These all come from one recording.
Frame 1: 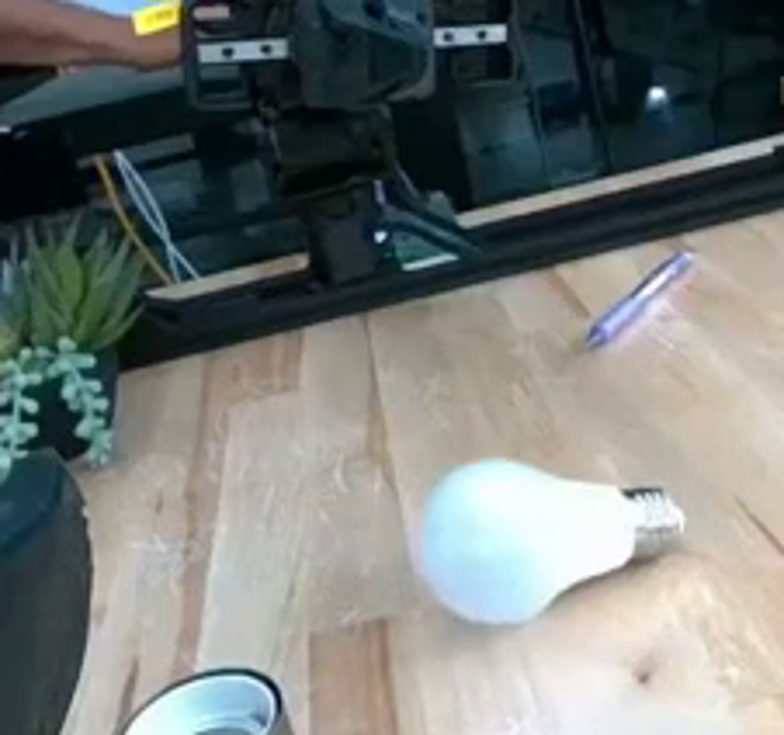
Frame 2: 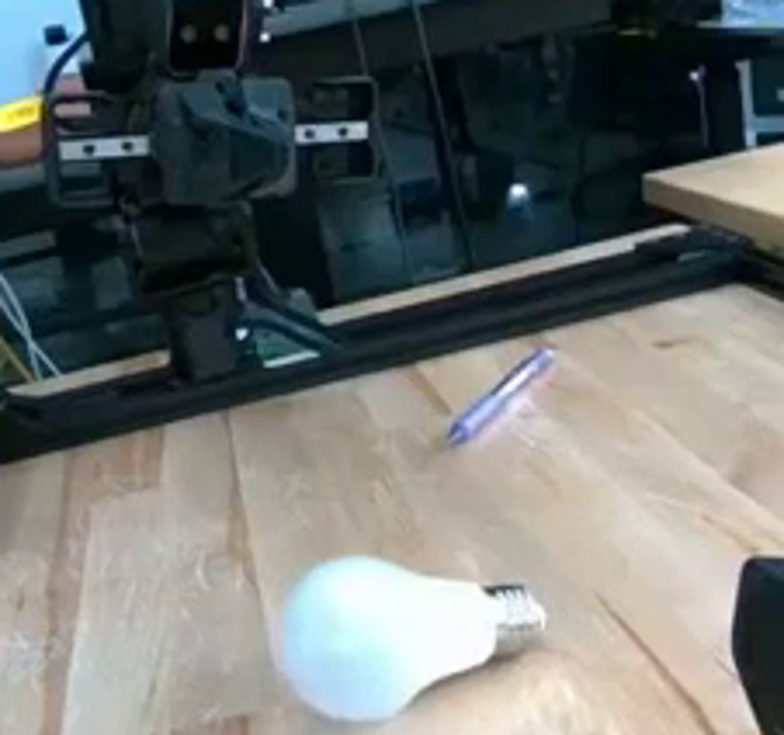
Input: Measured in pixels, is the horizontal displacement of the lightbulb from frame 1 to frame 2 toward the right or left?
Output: Left.
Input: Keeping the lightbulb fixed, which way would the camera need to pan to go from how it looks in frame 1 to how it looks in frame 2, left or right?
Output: Right.
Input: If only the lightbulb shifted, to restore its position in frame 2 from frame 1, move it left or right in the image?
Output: Left.
